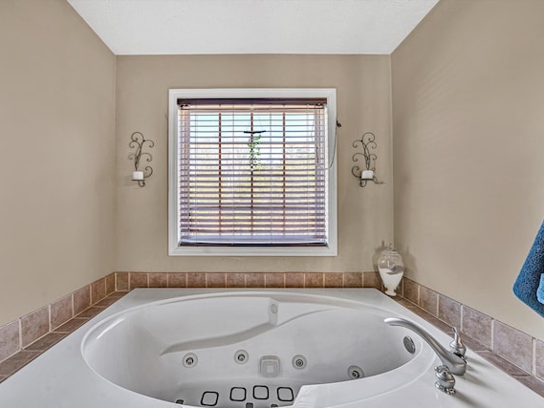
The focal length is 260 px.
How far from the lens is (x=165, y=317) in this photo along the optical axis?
151 centimetres

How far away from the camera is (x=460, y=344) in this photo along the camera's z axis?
929mm

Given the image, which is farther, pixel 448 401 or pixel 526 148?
pixel 526 148

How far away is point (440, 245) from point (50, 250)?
1960 millimetres

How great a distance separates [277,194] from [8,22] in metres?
1.53

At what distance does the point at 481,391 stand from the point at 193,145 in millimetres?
1882

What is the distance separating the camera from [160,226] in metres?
1.80

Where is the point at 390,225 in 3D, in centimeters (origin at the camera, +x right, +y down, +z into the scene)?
(83, 15, 184)

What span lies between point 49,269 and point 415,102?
85.4 inches

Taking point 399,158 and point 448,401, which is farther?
point 399,158

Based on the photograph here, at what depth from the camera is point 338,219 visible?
183 cm

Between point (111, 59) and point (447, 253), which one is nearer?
point (447, 253)

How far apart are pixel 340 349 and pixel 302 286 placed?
17.7 inches

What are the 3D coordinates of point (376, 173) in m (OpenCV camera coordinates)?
(0.73, -0.22, 1.84)

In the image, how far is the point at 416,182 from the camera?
1.60 m

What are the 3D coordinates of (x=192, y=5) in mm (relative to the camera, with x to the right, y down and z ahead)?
(-424, -1060, 1366)

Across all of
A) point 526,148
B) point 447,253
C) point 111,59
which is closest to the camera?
point 526,148

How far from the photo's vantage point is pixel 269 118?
1859 mm

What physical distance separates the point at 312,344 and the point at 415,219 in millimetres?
975

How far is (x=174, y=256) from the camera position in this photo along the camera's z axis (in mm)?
1799

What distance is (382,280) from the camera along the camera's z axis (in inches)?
67.5

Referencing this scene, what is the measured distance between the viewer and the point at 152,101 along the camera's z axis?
180 centimetres

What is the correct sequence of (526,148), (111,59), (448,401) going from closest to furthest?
(448,401)
(526,148)
(111,59)
